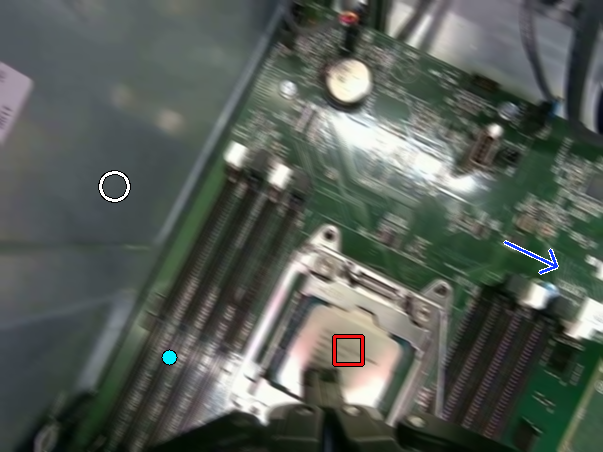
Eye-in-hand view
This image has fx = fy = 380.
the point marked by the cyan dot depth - 16.7 centimeters
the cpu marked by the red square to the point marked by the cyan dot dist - 8.0 centimeters
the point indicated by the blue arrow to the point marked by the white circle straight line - 18.3 centimeters
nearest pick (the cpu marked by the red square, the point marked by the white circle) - the point marked by the white circle
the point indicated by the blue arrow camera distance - 16.7 centimeters
